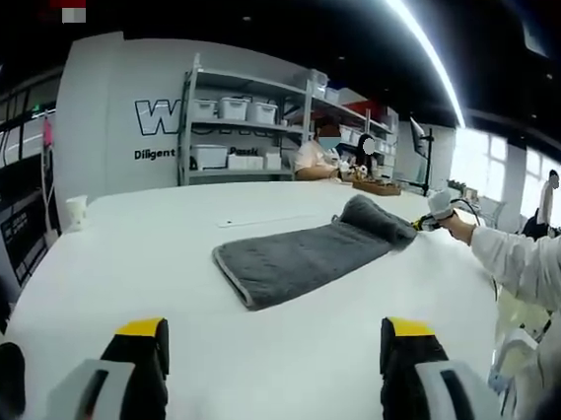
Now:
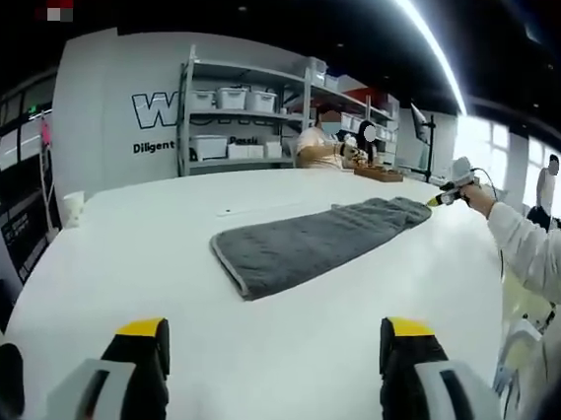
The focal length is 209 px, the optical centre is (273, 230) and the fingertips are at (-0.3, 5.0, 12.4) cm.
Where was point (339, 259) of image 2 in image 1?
[337, 273]
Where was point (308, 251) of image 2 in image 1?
[307, 265]
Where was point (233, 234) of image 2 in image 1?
[235, 246]
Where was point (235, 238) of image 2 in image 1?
[237, 250]
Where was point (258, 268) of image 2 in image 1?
[260, 280]
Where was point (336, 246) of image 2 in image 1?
[334, 260]
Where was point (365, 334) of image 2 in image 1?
[365, 344]
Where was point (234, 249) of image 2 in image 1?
[236, 261]
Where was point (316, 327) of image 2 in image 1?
[317, 337]
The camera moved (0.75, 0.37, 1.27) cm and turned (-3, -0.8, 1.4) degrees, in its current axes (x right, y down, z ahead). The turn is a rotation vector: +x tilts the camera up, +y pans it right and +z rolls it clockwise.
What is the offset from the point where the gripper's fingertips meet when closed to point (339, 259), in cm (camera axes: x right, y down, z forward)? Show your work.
Match in image 1: (337, 273)
Lens distortion: small
Without the rotation = (337, 273) rotated by (3, 0.8, -1.4) degrees = (340, 260)
Parallax in x = 340 − 339 = 1 px, too small to triangulate
Depth by eye ≈ 30.6 cm
Right of the camera ≈ 10.1 cm
Down from the camera ≈ 4.6 cm
Offset = (right, down, depth) − fingertips = (10.1, 4.6, 30.6) − (-0.3, 5.0, 12.4) = (10.4, -0.4, 18.2) cm
Would closing now pinch that exact spot? no
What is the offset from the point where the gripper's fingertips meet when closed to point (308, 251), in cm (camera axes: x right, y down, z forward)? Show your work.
Match in image 1: (307, 265)
Lens distortion: small
Without the rotation = (307, 265) rotated by (3, 0.8, -1.4) degrees = (310, 253)
Parallax in x = 310 − 308 = 2 px, too small to triangulate
Depth by eye ≈ 32.3 cm
Right of the camera ≈ 5.4 cm
Down from the camera ≈ 3.4 cm
Offset = (right, down, depth) − fingertips = (5.4, 3.4, 32.3) − (-0.3, 5.0, 12.4) = (5.7, -1.6, 19.9) cm
Would closing now pinch that exact spot? no
